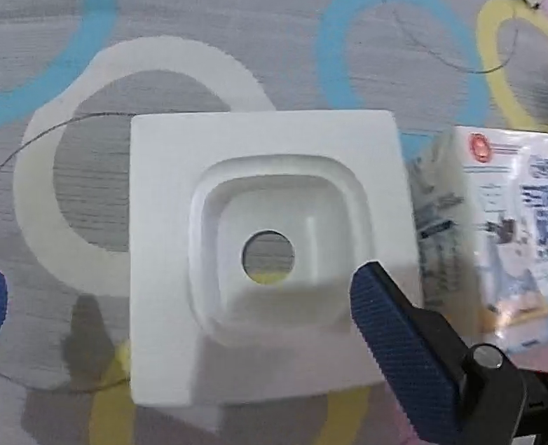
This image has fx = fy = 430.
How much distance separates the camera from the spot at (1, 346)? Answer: approx. 5.3in
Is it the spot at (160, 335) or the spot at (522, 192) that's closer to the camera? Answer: the spot at (160, 335)
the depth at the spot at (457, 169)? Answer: approx. 5.6in
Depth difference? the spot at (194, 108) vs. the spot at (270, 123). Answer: approx. 0.9in
